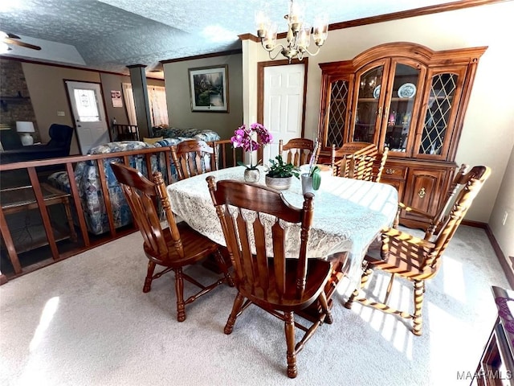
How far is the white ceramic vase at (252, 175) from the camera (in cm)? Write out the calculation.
Edge pixels: (243, 175), (260, 175)
Real span ≈ 11.7 cm
Span in pixels = 260 - 243 = 17 px
Focal length ≈ 250 px
Depth = focal length · real span / span in pixels = 250 · 11.7 / 17 = 172.1 cm
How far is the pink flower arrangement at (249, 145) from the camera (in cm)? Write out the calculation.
Edge pixels: (233, 132), (258, 163)
Real span ≈ 26.6 cm
Span in pixels = √((258 - 233)² + (163 - 132)²) = 40 px
Depth = focal length · real span / span in pixels = 250 · 26.6 / 40 = 166.2 cm
